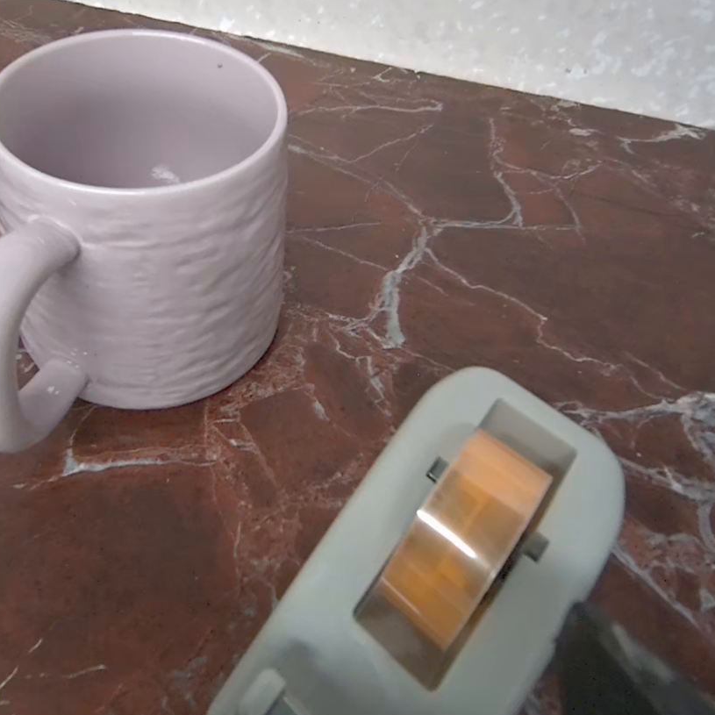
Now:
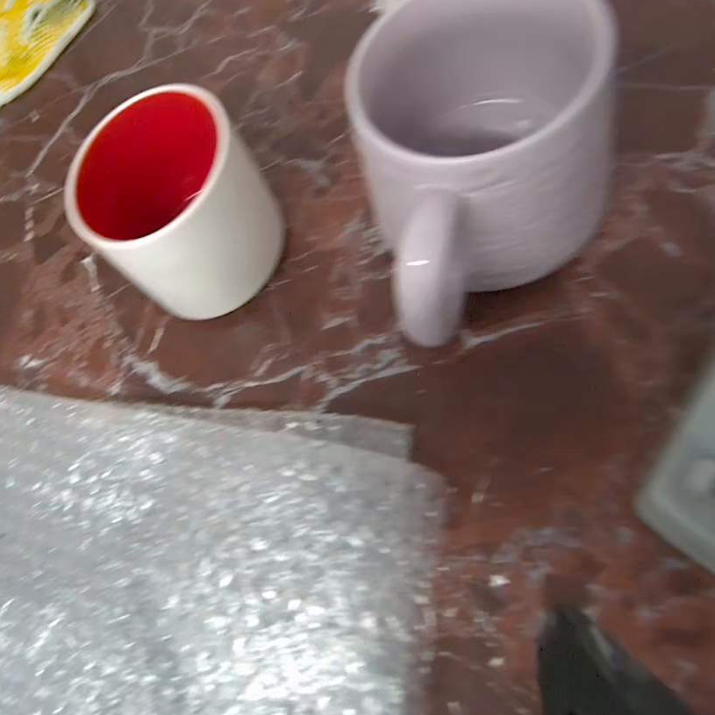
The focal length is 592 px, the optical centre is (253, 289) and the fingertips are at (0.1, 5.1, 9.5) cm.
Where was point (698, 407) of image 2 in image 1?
[289, 595]
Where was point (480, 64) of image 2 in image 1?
[165, 140]
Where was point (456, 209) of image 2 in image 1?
[61, 254]
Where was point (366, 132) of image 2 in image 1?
out of view
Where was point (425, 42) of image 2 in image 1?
[113, 96]
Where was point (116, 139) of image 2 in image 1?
out of view
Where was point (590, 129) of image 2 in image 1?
[244, 217]
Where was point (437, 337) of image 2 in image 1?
out of view
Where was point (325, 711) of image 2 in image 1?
out of view
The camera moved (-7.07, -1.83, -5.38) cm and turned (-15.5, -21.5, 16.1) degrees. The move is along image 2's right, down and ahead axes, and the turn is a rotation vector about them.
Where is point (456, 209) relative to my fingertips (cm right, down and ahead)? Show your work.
In image 1: (61, 254)
Lens distortion: small
Corrected for the turn = (61, 254) rotated by (15.5, 21.5, -16.1) degrees = (260, 117)
Shift in x = 260 - 456 = -196 px
Pixels from centre = 260 - 253 = 7 px
Depth = (focal length * move right - pixels from centre * move ahead) / shift = (592 * (-7.07) - 7 * (-5.38)) / (-196) = (-4185.44 - (-37.66)) / (-196) = -4147.78 / (-196) = 21.2 cm
Right of the camera ~ 7.3 cm
Down from the camera ~ -2.7 cm
From the fingertips = (right, down, depth) - fingertips = (7.3, -2.7, 21.2) - (0.1, 5.1, 9.5) = (7.2, -7.8, 11.7) cm
Between the fingers? no
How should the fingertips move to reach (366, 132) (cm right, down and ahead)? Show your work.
In image 1: out of view, so can't triangulate
Estimated depth ~ 22.6 cm
Right of the camera ~ 4.3 cm
Down from the camera ~ -5.6 cm
From the fingertips = (right, down, depth) - fingertips = (4.3, -5.6, 22.6) - (0.1, 5.1, 9.5) = (4.2, -10.7, 13.1) cm
Between the fingers? no
